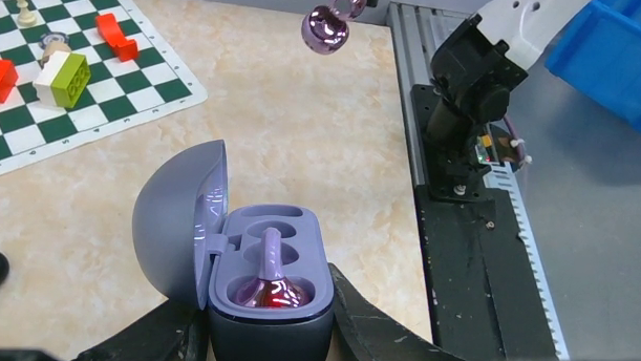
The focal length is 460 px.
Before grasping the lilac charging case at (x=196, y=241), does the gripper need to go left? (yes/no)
yes
